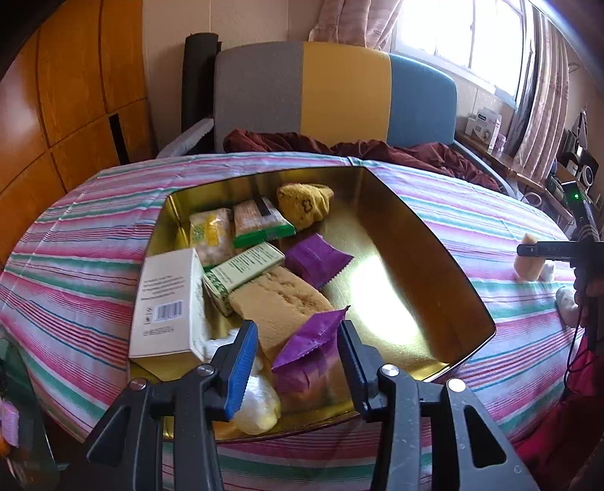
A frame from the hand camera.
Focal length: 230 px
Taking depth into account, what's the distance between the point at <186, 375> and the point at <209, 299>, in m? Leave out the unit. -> 0.125
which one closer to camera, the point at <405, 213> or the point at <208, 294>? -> point at <208, 294>
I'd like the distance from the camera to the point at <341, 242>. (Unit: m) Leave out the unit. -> 0.269
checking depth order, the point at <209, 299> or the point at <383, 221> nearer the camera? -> point at <209, 299>
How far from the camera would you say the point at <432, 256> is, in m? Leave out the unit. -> 0.209
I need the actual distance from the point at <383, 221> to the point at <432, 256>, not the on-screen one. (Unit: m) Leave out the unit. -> 0.090
